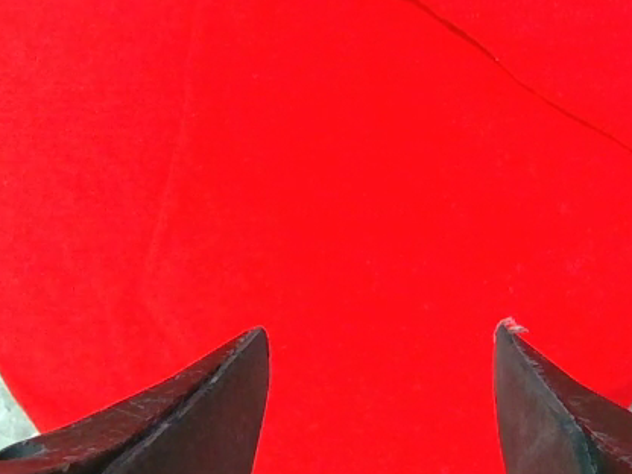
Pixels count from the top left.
- the red cloth at (186, 137) axial distance ahead of gripper: 6.3 in
- lateral correction for the red cloth at (186, 137): left
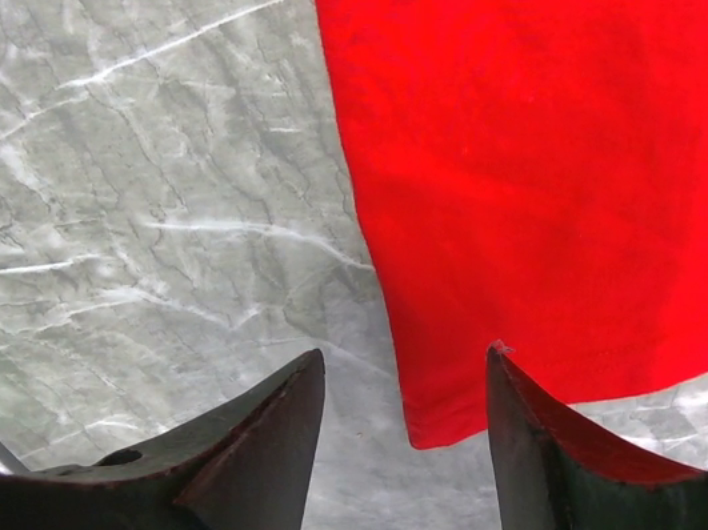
- the red cloth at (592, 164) axial distance ahead of gripper: 1.3 in
- lateral correction for the red cloth: right
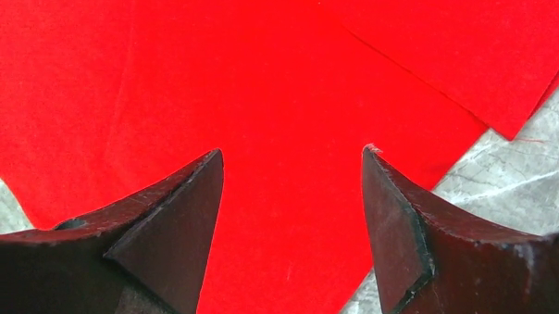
- the red cloth at (163, 43) axial distance ahead of gripper: 5.6 in
- lateral correction for the red cloth at (163, 43): left
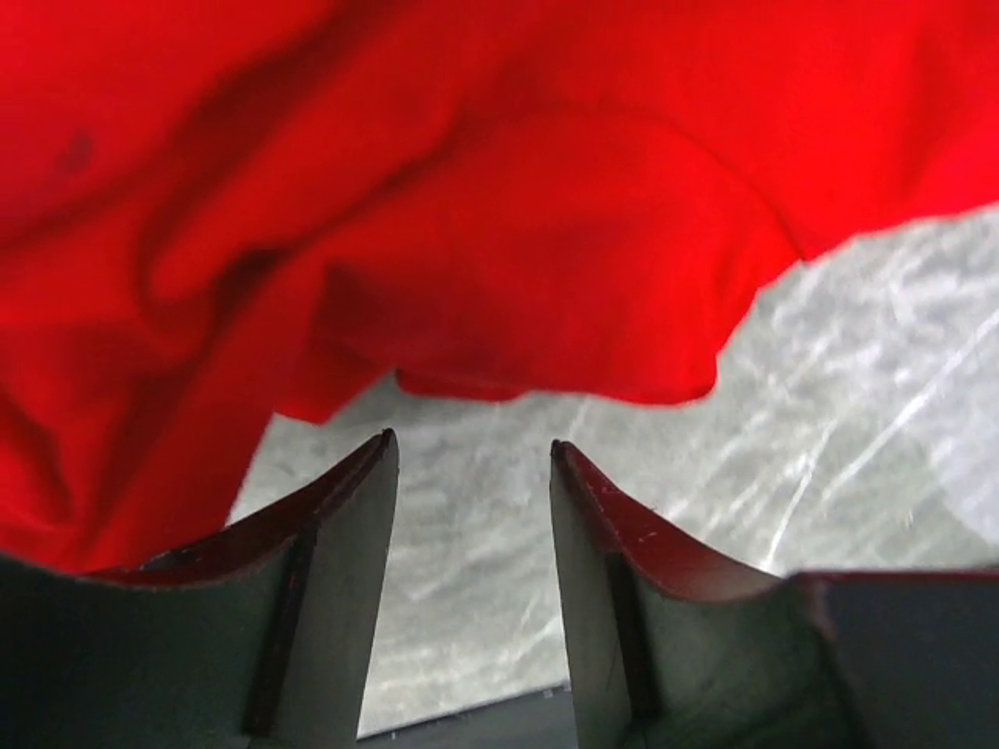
- the red cloth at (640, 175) axial distance ahead of gripper: 1.2 in
- lateral correction for the red cloth: right
